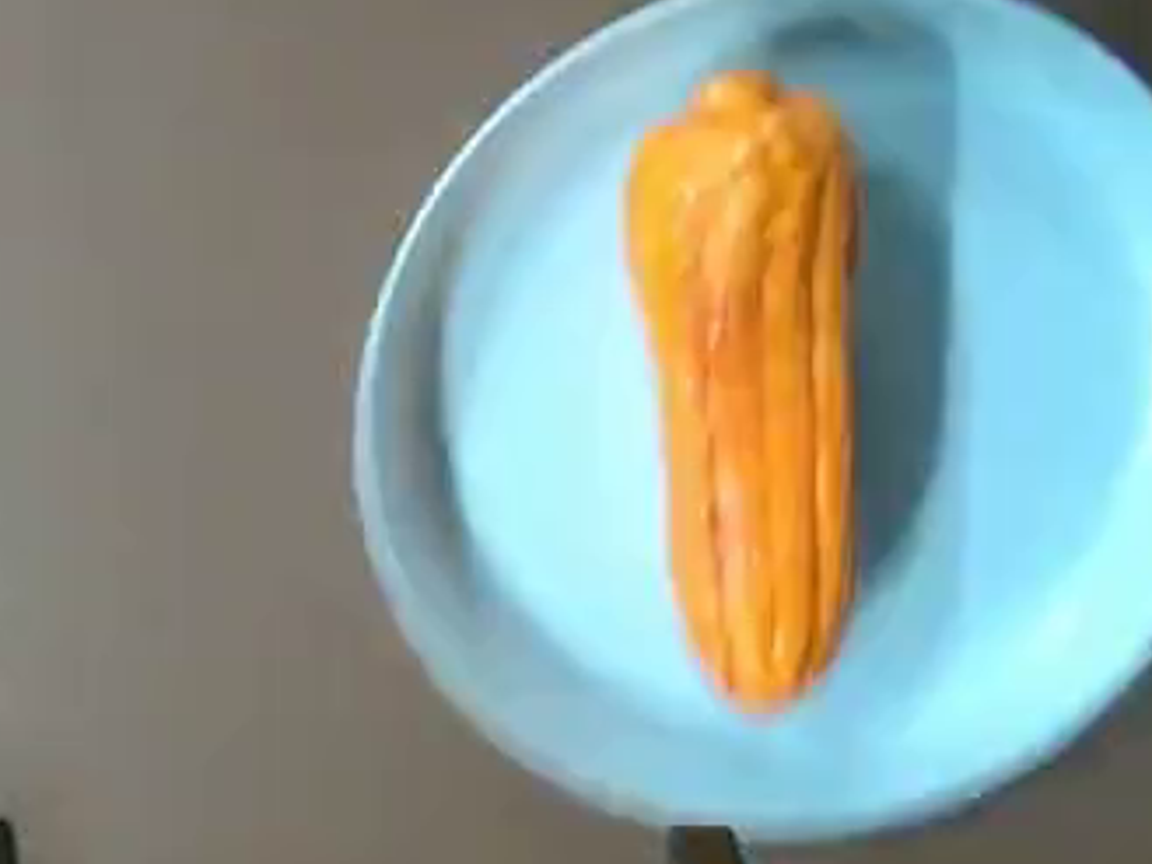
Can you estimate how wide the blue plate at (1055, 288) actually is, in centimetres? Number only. 19.0
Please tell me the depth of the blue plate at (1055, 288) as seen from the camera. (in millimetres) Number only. 287
